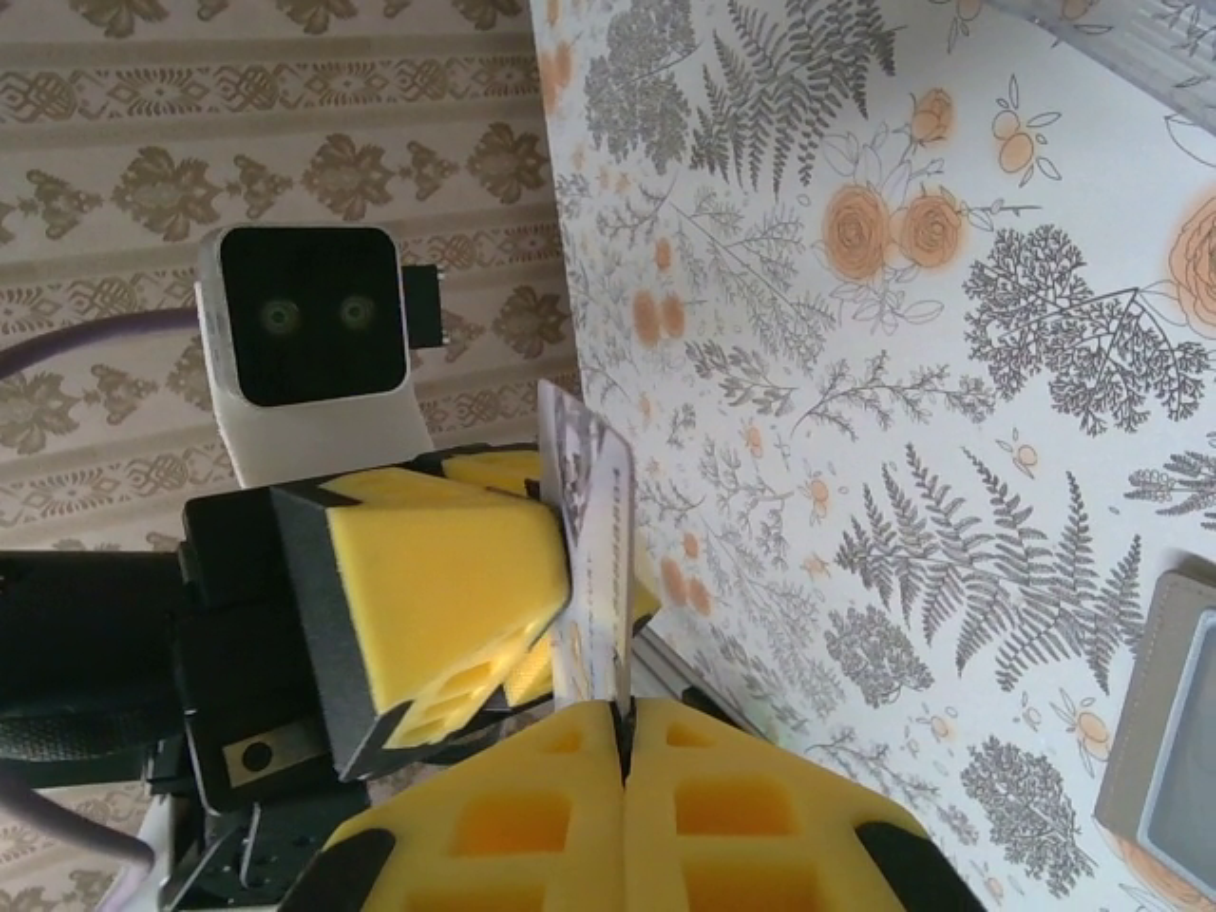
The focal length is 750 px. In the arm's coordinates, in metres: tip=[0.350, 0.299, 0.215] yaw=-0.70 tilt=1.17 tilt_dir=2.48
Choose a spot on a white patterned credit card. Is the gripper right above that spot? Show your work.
White patterned credit card: pixel (586, 531)
Going straight down, the gripper lands: right of the image
Error right in the image: about -0.021 m
Error up in the image: about 0.017 m
Image right, in the arm's axes = (cos(yaw), sin(yaw)) = (cos(-0.70), sin(-0.70)) = (0.765, -0.644)
Image up, in the arm's axes = (-sin(yaw), cos(yaw)) = (0.644, 0.765)
Move = error right * image right + error up * image up = -0.021 * (0.765, -0.644) + 0.017 * (0.644, 0.765) = (-0.005, 0.027) m
New position = tip + move = (0.350, 0.299) + (-0.005, 0.027) = (0.345, 0.326) m
Distance to move = sqrt((-0.005)^2 + 0.027^2) = 0.027 m
Lined up (within 0.02 m)? 0.027 >= 0.02, so no
